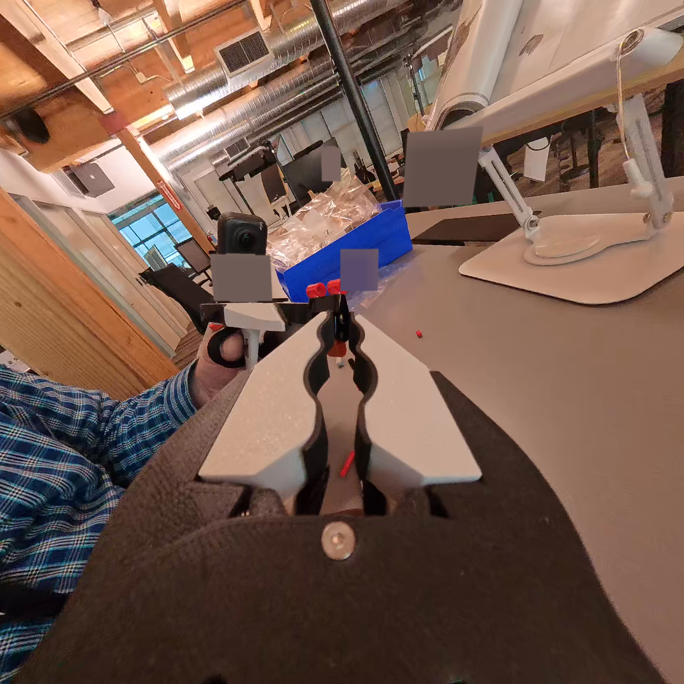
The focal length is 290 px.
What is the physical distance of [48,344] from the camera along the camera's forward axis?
0.658 meters

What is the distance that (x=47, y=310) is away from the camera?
0.637 meters

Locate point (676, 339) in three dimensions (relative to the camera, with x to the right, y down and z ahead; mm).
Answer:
(235, -2, 201)

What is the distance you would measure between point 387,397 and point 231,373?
0.225 meters

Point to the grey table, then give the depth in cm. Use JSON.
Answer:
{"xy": [518, 370], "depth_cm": 24.4}

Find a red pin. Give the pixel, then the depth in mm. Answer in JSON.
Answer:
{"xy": [419, 333], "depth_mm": 351}

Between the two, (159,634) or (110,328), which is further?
(110,328)

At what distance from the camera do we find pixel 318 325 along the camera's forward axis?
0.118 metres

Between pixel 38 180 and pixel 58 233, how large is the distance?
3.141ft

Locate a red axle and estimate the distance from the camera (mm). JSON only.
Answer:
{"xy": [347, 462], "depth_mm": 244}

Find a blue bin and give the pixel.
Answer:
[351, 244]

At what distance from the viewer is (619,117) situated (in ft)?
0.711

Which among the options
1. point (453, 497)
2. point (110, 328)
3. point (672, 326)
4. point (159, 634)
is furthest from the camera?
point (110, 328)

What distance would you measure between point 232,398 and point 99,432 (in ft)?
1.235

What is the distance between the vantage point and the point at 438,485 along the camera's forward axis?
0.062 metres

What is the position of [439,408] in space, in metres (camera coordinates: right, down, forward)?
(0.027, 0.019, 0.081)

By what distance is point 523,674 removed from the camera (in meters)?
0.037

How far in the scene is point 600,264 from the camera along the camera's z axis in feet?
0.972

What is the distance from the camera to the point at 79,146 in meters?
4.027

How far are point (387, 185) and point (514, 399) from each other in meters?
1.124
